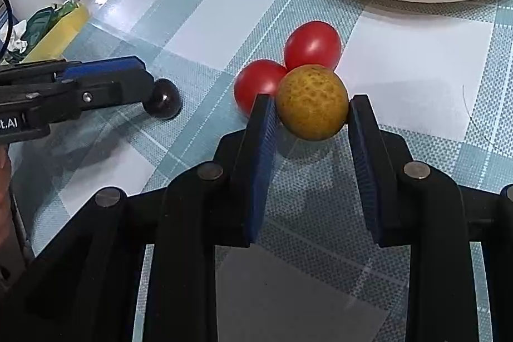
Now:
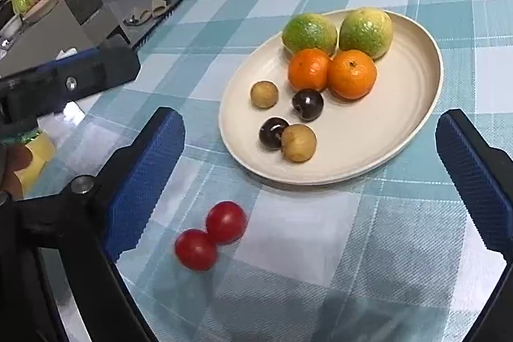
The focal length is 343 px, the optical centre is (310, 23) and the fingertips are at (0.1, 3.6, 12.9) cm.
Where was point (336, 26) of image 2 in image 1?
out of view
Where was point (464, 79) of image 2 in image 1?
out of view
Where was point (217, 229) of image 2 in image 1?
[299, 61]
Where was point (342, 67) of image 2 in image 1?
out of view
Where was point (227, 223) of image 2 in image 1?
[313, 54]
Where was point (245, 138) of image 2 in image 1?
out of view
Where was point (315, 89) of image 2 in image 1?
out of view
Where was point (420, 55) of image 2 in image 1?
out of view
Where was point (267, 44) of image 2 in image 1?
out of view
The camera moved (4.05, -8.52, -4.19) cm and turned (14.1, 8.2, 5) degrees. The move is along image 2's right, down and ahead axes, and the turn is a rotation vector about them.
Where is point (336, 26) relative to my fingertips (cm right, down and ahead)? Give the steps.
In image 1: out of view, so can't triangulate
Depth ≈ 36.0 cm
Right of the camera = (x - centre x) * depth / focal length = (336 - 310) * 36.0 / 343 = 2.7 cm
Down from the camera = (y - centre y) * depth / focal length = (26 - 23) * 36.0 / 343 = 0.3 cm
From the fingertips = (right, down, depth) - fingertips = (2.7, 0.3, 36.0) - (0.1, 3.6, 12.9) = (2.6, -3.3, 23.1) cm
Is that point where the fingertips would close? no
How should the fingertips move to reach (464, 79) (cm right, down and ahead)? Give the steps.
In image 1: out of view, so can't triangulate
Depth ≈ 26.7 cm
Right of the camera ≈ 13.1 cm
Down from the camera ≈ 4.7 cm
From the fingertips = (right, down, depth) - fingertips = (13.1, 4.7, 26.7) - (0.1, 3.6, 12.9) = (13.0, 1.1, 13.8) cm
Is that point where the fingertips would close? no
